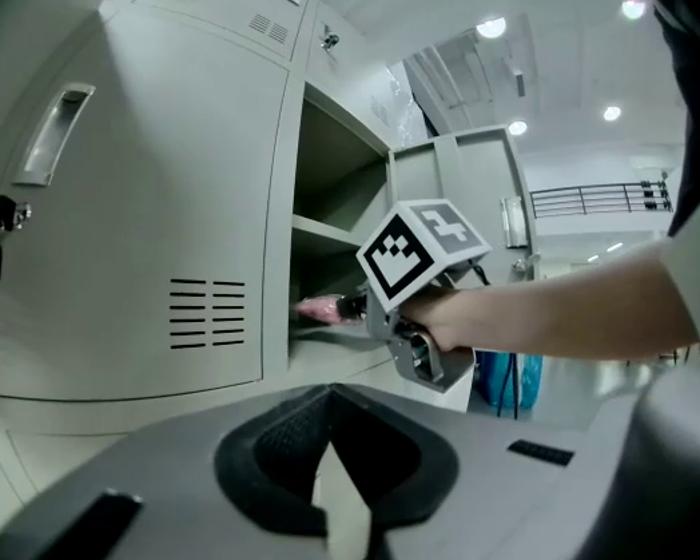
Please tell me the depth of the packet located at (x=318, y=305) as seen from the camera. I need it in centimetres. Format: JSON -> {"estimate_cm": 30.6}
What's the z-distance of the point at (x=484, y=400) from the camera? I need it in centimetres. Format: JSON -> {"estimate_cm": 122.1}
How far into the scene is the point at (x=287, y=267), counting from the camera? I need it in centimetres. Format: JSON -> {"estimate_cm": 21.2}
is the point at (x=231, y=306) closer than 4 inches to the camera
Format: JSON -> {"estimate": false}
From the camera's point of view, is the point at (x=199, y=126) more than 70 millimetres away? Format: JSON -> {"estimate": true}
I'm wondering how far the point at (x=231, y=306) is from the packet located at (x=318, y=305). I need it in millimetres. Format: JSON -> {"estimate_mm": 154}
